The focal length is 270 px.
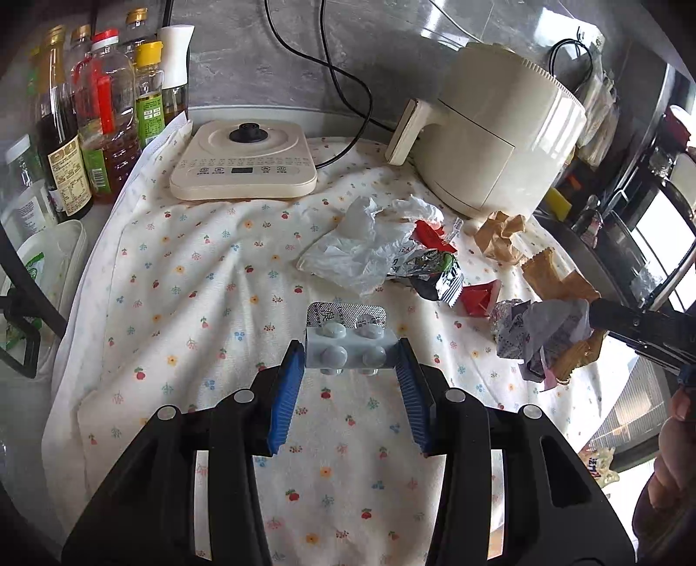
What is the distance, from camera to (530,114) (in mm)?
226

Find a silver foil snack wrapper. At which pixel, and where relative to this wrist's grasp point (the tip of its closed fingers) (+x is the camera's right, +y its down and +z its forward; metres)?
[429, 270], offset (0.063, -0.041, 0.071)

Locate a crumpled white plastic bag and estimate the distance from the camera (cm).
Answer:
(360, 248), 23.0 cm

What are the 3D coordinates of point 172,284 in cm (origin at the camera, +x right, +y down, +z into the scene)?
(-14.1, 0.5, 18.2)

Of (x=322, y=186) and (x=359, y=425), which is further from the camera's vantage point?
(x=322, y=186)

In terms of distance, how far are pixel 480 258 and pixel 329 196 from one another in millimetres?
201

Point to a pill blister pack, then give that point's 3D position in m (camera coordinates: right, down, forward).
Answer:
(346, 337), at (0.000, 0.026, 0.119)

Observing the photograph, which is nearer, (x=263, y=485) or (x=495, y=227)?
(x=263, y=485)

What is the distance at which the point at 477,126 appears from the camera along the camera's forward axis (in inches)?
10.71

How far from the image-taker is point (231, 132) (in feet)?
1.049

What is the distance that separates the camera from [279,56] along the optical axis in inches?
12.21

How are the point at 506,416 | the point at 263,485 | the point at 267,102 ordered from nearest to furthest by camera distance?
1. the point at 506,416
2. the point at 263,485
3. the point at 267,102

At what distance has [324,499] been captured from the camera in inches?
4.67

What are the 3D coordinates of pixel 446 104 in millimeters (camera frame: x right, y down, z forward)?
(145, -253, 311)

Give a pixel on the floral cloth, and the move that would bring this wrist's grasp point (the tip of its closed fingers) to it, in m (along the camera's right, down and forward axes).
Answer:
[195,278], offset (-0.122, -0.035, 0.062)

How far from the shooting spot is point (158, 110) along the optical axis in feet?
0.774

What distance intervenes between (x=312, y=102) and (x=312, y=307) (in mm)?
418

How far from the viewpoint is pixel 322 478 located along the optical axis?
128mm

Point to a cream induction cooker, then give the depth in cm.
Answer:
[244,160], 28.0 cm

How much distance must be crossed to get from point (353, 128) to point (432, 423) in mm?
488

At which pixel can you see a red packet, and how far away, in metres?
[478,296], 0.238 metres

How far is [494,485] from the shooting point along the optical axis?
0.435ft

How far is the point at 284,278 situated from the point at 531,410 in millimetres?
195
